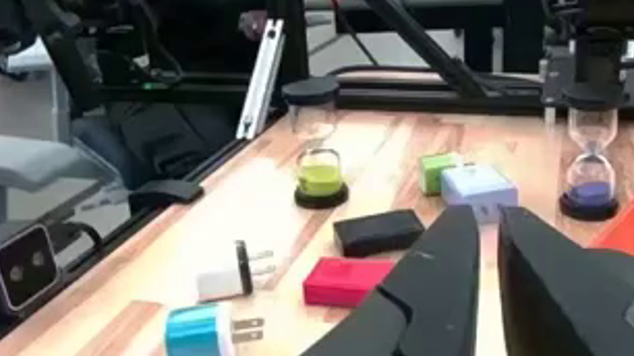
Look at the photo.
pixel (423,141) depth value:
69.5 cm.
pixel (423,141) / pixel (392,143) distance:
3.3 cm.
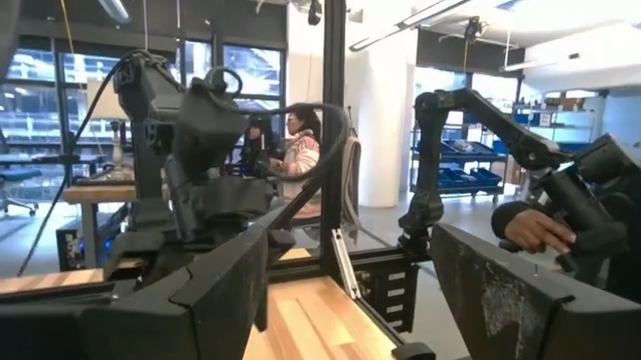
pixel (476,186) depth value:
480.3 cm.
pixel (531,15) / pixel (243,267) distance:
549.4 cm.
